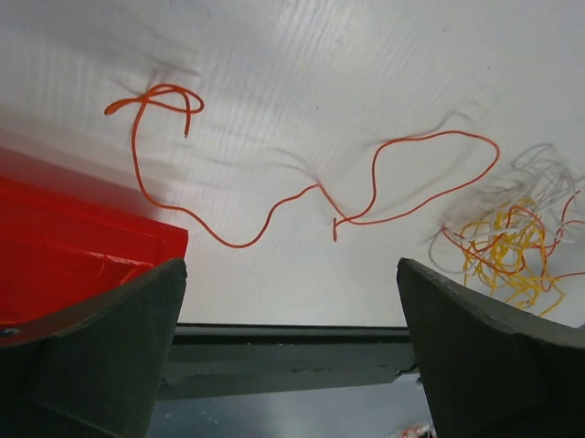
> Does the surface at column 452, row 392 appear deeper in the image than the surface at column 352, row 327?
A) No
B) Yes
A)
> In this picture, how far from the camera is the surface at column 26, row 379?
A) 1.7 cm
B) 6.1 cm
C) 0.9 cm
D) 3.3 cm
B)
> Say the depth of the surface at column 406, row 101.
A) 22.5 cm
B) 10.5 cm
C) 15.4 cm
A)
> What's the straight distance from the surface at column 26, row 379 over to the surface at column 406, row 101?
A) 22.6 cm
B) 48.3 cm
A)
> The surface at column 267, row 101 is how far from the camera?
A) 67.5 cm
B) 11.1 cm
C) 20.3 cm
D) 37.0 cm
C)
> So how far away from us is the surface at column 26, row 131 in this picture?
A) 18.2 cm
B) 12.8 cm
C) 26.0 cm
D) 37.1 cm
A)
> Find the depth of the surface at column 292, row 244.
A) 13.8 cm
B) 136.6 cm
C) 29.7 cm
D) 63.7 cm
C)
